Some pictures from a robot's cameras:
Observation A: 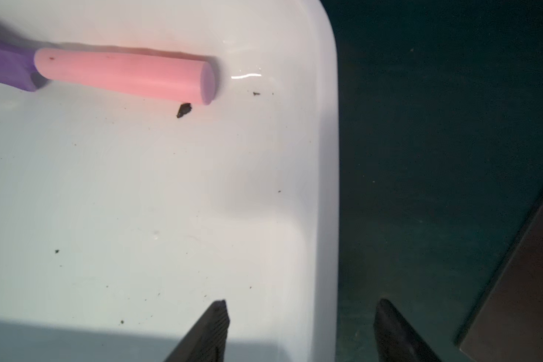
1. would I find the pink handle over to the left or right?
left
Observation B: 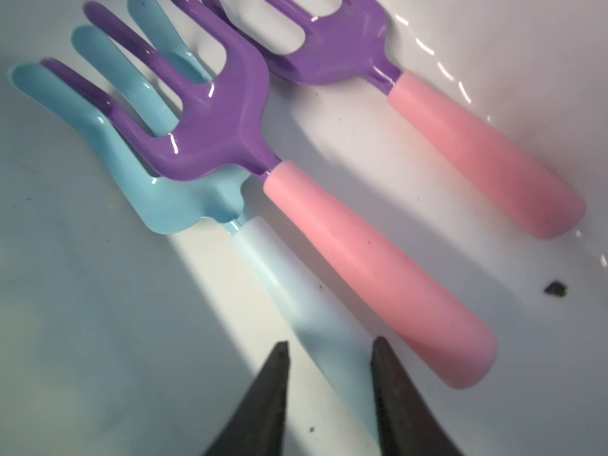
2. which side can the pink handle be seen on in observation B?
right
